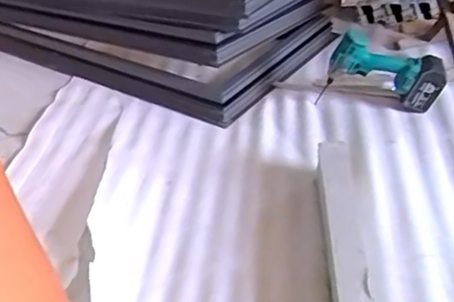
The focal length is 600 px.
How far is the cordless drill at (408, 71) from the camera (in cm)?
145.4
